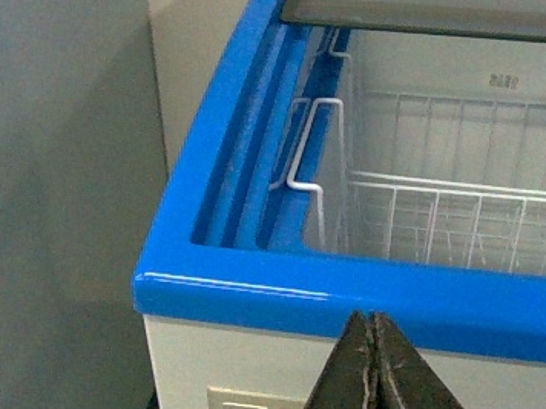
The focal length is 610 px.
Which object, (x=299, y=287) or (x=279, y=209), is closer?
(x=299, y=287)

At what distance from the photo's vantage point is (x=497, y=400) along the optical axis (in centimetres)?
26.7

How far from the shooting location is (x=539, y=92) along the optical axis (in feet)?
2.415

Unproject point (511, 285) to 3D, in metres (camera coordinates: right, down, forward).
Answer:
(0.099, 0.034, 0.249)

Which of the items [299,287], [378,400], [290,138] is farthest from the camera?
[290,138]

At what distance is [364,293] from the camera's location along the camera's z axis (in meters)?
0.250

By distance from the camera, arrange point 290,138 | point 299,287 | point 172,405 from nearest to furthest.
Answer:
point 299,287 < point 172,405 < point 290,138

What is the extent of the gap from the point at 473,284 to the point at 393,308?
36mm

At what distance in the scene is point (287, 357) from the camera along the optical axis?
27.6 centimetres

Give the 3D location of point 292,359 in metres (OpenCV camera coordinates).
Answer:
(0.009, 0.070, 0.276)

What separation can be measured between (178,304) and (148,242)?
31 millimetres

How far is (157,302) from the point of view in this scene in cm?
26.7

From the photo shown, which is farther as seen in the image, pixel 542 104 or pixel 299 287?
pixel 542 104

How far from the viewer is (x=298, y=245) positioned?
1.071ft

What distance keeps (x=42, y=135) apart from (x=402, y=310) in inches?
18.24

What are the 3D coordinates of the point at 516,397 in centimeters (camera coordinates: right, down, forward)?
(10.7, 8.5, 26.3)

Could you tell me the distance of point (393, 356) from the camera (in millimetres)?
85

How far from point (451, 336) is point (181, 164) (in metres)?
0.154

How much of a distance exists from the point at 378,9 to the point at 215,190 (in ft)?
0.737

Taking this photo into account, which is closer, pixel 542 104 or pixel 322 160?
pixel 322 160

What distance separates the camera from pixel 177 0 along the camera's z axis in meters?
0.833

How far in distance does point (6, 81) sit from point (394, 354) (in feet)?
1.759

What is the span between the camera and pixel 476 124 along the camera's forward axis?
775 millimetres
